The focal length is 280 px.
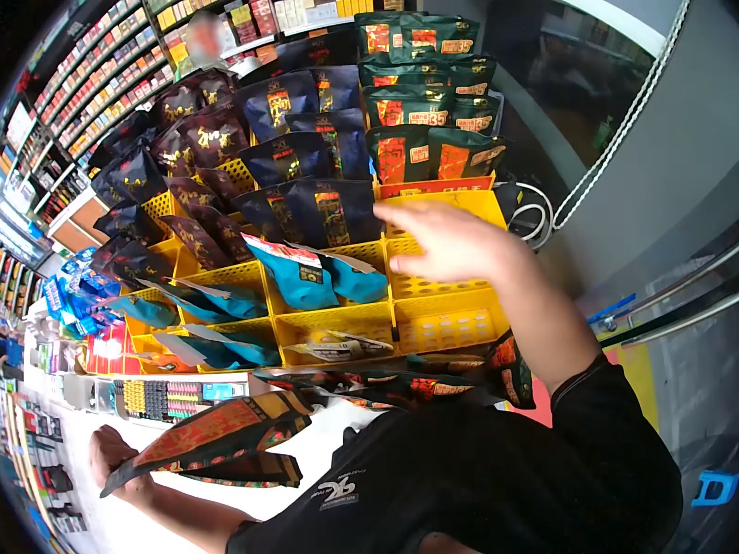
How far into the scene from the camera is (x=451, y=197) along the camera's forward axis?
559mm

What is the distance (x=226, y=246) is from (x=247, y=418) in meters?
0.455

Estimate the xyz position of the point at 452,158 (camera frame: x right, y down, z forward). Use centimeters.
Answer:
(14.7, -21.8, 47.0)

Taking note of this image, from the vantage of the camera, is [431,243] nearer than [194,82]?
Yes

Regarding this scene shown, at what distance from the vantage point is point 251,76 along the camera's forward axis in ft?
1.358

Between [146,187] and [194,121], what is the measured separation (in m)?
0.250

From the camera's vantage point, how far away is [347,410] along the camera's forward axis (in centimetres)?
63.0

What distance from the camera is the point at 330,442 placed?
53.1 cm

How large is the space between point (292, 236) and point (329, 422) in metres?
0.416

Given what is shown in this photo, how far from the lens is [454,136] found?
0.413 metres

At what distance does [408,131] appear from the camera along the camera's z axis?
41.9cm

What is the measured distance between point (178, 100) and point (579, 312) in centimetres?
83.2

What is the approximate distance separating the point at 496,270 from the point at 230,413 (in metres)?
0.280

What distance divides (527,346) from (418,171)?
373mm

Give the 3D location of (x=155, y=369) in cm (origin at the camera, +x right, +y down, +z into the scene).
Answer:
(-69.8, 28.1, 67.9)

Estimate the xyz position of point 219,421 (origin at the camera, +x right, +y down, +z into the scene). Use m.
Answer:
(-0.132, 0.120, 0.195)

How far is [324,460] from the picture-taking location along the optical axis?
47.2 cm

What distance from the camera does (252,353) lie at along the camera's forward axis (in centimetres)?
52.1

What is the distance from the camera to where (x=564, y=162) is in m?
0.572
